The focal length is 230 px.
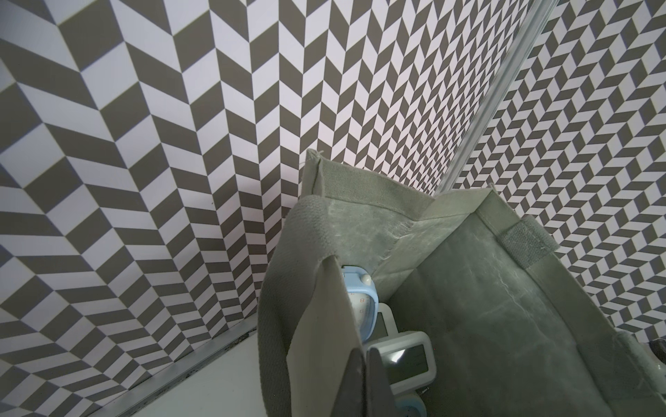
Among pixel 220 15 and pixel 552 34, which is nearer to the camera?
pixel 220 15

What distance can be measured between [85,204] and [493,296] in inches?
14.59

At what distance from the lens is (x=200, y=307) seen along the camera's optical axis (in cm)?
31.8

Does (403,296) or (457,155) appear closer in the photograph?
(403,296)

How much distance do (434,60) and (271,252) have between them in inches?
14.52

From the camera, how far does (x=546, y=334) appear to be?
0.714 feet

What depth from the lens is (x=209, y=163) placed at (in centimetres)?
21.6

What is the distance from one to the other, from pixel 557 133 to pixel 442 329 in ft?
1.64

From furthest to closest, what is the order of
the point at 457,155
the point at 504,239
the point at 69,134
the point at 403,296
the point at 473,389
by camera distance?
the point at 457,155 > the point at 403,296 > the point at 473,389 > the point at 504,239 > the point at 69,134

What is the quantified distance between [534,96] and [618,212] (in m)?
0.28

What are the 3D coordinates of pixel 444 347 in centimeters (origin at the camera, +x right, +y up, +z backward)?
(12.6, -15.5, -29.8)

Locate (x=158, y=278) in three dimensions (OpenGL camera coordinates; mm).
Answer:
(-201, -61, -249)

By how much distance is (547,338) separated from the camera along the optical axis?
216 mm

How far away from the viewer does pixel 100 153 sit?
0.528ft

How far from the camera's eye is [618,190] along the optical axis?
470 mm

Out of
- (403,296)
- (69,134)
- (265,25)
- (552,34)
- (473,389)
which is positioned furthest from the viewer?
(552,34)

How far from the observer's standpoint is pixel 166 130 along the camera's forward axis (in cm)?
17.9

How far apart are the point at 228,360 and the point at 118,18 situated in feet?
1.23

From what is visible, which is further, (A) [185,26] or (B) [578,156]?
(B) [578,156]

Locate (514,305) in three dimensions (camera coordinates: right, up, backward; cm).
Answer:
(17.2, -8.4, -23.8)

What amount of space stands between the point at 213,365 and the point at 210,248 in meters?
0.18

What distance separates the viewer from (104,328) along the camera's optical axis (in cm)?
23.8

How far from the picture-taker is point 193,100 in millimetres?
180
